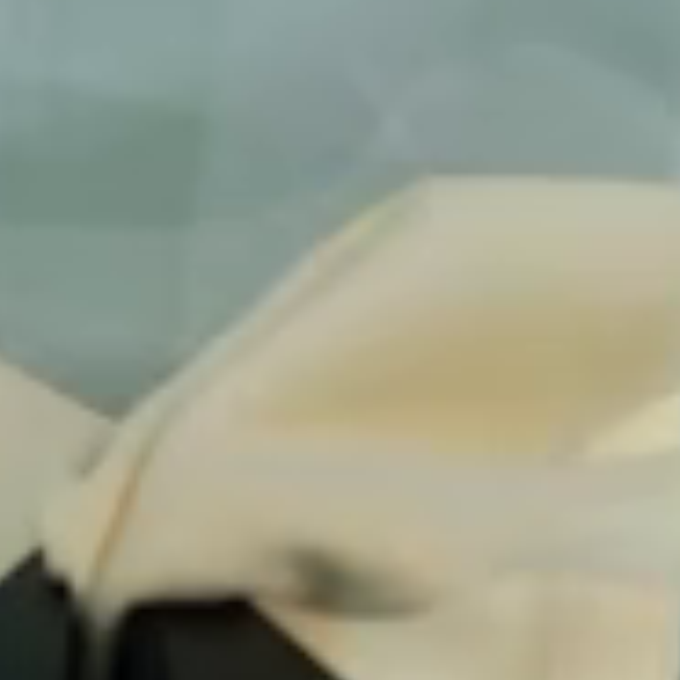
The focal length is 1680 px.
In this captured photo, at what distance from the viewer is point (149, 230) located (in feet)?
0.983

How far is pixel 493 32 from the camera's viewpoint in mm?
280

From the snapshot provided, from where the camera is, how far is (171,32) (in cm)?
28.7

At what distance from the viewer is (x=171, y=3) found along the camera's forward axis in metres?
0.286

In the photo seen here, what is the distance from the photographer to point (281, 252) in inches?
11.67

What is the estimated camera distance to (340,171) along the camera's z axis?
29.1cm

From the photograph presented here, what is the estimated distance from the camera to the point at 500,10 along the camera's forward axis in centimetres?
27.8

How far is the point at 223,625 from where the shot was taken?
0.542 ft

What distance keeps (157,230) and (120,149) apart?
0.016 metres

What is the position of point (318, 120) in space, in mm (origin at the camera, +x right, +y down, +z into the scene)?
(-4, -38, 289)

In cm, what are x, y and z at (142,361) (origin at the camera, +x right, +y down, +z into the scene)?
(-3.6, 0.4, 30.7)

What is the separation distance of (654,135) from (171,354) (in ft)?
0.302

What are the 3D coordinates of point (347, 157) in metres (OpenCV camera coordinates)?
(0.001, -0.031, 0.290)

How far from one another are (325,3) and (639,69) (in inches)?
2.04

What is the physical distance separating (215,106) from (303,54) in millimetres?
18

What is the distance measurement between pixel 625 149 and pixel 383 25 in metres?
0.044

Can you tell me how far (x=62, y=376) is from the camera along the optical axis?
31.2cm
